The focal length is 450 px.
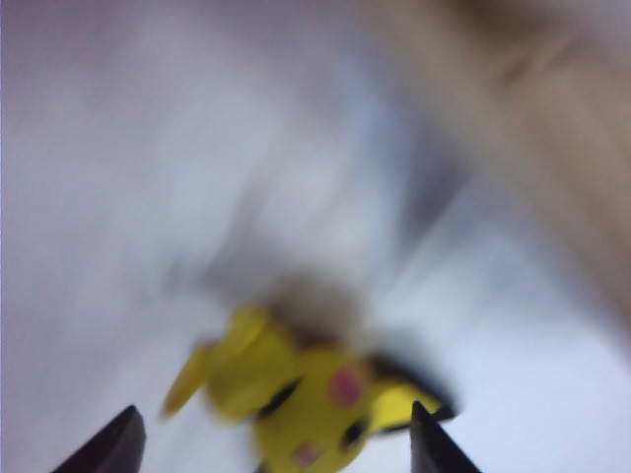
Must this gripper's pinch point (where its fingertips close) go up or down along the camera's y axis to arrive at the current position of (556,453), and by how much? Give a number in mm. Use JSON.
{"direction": "down", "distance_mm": 37}

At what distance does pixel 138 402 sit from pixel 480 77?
0.127 metres

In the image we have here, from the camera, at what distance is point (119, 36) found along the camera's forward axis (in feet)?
0.301

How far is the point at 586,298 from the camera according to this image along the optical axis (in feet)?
0.410

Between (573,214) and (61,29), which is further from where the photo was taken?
(573,214)

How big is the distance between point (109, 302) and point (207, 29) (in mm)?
73

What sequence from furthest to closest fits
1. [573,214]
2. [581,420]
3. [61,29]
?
[581,420], [573,214], [61,29]

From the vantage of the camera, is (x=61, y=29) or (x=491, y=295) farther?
(x=491, y=295)

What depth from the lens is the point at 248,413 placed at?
0.107m

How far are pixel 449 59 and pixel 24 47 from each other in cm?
8.8

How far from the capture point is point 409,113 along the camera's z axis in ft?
0.331

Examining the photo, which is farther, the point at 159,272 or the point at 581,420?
the point at 581,420

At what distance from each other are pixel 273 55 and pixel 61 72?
0.044 meters

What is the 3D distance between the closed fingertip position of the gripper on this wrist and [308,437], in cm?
1.6

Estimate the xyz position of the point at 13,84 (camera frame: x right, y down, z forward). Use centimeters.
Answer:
(-6.5, -3.2, 9.5)

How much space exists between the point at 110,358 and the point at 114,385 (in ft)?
0.033

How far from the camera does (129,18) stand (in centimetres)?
9.0

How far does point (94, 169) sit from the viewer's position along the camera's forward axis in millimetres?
103

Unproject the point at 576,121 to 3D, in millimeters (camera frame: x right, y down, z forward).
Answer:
(59, -26, 103)

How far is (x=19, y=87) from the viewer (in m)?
0.095

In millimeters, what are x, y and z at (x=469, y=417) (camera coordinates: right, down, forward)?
(47, 58, 142)

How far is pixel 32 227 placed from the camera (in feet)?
0.356

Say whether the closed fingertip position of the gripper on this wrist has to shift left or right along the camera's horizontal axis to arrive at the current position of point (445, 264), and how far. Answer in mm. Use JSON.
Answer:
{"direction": "right", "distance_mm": 42}

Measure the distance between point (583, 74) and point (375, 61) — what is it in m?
0.046

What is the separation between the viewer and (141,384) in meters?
0.130

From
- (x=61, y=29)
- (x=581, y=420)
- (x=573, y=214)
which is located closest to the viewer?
(x=61, y=29)

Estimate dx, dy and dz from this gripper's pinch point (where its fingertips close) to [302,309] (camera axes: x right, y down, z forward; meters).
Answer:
(0.004, -0.017, 0.026)
